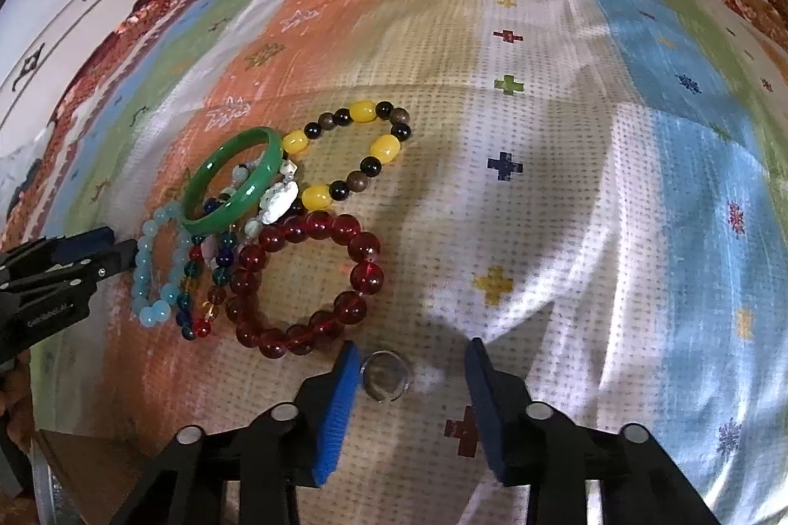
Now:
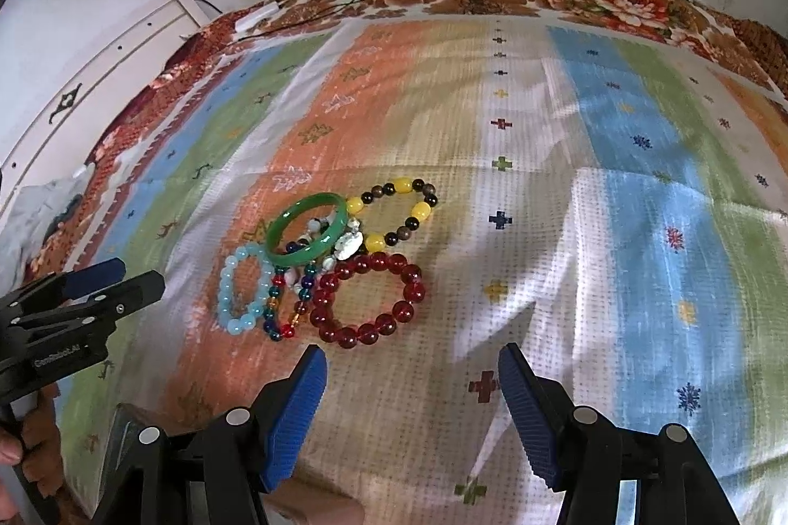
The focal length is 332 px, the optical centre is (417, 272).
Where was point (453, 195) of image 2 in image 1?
[435, 126]
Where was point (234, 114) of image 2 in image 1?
[185, 46]
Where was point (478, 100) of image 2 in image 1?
[477, 8]
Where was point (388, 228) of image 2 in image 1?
[337, 175]
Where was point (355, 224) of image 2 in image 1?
[289, 169]
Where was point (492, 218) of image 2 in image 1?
[492, 163]
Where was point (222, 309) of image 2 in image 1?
[138, 292]
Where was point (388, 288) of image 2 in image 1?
[332, 267]
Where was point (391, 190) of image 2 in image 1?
[345, 118]
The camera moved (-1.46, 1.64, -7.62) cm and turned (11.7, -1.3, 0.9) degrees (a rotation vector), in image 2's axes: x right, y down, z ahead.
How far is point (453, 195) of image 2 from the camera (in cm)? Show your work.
Match in image 1: (435, 126)
Lens distortion: too large to triangulate
Depth by eye ≈ 24.0 cm
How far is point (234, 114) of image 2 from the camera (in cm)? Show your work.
Match in image 1: (185, 46)
Lens distortion: too large to triangulate
Depth by eye ≈ 38.8 cm
